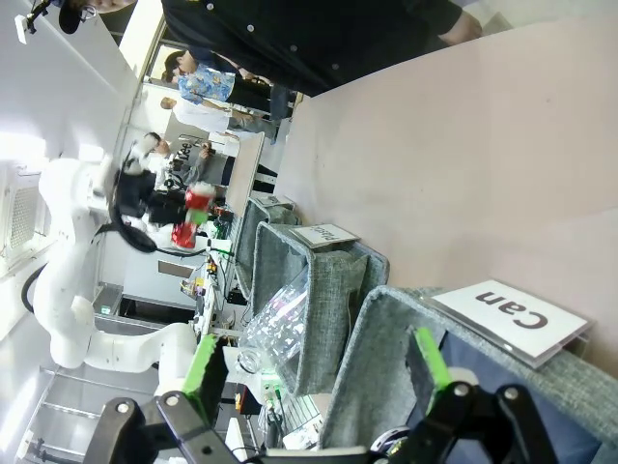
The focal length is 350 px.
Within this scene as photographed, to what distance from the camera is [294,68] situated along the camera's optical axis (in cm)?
75.6

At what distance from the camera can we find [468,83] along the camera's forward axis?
36.0 centimetres

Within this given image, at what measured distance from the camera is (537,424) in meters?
0.07

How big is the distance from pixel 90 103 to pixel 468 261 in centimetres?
427.6

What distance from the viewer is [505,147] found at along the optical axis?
30.1 cm

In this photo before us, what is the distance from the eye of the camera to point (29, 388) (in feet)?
8.67

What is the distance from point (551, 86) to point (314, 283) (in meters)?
0.34

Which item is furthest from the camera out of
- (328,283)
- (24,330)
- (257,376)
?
(24,330)

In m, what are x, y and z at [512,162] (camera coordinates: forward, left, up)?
(0.291, -0.194, 0.073)

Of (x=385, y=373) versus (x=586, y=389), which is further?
(x=385, y=373)

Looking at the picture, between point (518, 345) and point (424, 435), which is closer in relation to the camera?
point (424, 435)

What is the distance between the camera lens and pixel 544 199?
0.25 meters

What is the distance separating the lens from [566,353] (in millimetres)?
186

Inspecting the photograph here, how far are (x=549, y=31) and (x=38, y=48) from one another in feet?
10.15

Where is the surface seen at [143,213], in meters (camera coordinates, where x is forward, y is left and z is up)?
(0.585, 0.303, 0.047)

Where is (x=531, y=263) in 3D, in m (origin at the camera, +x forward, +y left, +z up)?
(0.256, -0.190, -0.021)

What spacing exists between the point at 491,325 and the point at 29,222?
3.43m

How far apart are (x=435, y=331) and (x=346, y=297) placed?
0.438ft

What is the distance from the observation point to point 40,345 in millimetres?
2991

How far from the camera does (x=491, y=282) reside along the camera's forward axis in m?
0.29

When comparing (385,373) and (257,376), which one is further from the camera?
(257,376)

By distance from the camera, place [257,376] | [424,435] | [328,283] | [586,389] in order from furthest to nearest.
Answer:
[257,376] > [328,283] > [586,389] > [424,435]

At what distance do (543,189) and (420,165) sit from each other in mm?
192
